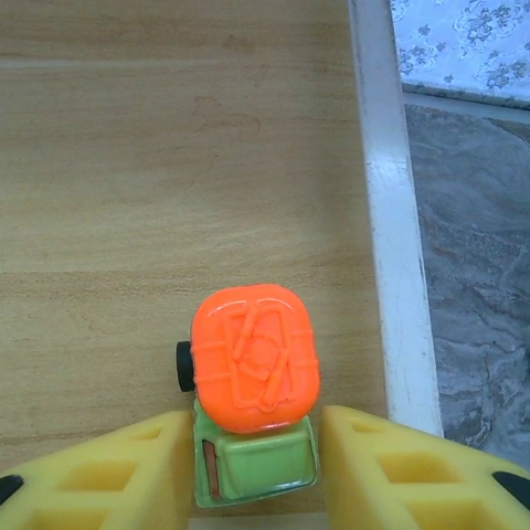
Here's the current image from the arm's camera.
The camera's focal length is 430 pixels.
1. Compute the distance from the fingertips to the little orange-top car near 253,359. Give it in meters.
0.020 m
